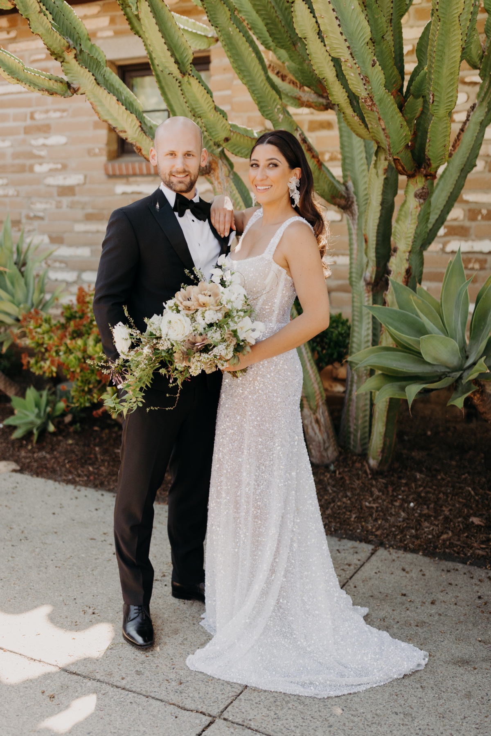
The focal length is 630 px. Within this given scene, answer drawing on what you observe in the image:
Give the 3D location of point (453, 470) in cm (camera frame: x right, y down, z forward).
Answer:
(159, 79, 481)

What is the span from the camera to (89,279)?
287 inches

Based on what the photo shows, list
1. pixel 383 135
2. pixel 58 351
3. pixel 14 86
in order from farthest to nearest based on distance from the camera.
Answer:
pixel 14 86, pixel 58 351, pixel 383 135

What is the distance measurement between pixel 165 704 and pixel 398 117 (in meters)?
3.09

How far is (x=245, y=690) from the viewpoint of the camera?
2602mm

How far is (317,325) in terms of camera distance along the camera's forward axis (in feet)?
8.74

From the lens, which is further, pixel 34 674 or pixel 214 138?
pixel 214 138

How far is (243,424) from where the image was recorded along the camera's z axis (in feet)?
9.49

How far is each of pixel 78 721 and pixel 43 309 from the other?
422 centimetres

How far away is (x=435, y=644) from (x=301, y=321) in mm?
1646

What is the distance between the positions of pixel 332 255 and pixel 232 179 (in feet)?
6.34

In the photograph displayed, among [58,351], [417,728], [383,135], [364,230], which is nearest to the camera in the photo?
[417,728]

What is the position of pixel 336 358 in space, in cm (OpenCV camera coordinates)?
(78, -8, 540)

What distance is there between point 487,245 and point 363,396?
1977 mm

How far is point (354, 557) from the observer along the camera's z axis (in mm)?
3775

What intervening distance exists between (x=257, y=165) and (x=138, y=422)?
1.27m

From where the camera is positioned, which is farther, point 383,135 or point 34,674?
point 383,135

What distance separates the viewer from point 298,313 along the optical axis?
4789mm

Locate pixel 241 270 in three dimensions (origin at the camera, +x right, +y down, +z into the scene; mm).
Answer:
(-17, -431, 2779)

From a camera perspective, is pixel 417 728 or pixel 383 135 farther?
pixel 383 135

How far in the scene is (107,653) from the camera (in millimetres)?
2844

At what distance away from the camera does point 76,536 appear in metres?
4.05

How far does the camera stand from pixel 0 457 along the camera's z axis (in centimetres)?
544
